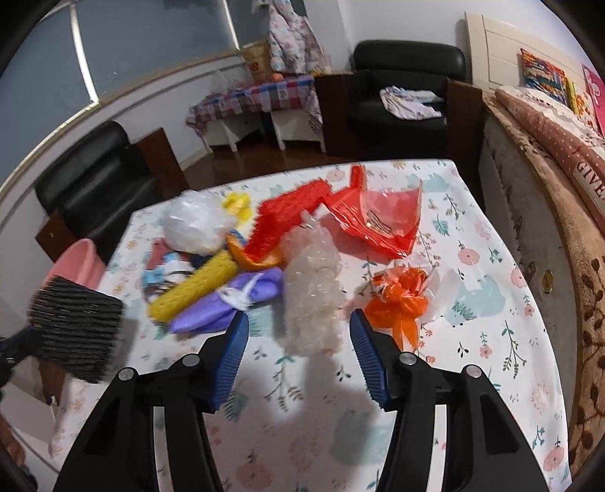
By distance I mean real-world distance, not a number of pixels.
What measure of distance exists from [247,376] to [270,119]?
2.29m

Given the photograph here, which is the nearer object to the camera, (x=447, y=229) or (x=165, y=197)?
(x=447, y=229)

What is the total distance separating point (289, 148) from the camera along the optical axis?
5.363ft

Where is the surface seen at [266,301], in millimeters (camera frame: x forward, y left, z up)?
(191, 29, -38)

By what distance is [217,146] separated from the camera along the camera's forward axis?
2.01m

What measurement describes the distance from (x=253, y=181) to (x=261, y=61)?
1746 mm

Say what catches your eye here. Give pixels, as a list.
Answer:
- bed (548, 151)

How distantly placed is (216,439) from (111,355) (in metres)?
0.10

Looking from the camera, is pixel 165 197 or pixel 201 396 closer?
pixel 201 396

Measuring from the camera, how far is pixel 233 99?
1.41m

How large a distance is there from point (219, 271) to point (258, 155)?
1.72m

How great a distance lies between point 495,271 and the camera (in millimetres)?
153

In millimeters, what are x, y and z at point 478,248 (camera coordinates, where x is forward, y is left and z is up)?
(175, -169, 8)

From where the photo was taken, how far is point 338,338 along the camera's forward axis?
15.7 centimetres

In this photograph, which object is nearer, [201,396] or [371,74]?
[201,396]

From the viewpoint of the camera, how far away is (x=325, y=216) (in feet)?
0.81

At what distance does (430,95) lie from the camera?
38.36 inches

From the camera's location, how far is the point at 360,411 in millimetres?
119
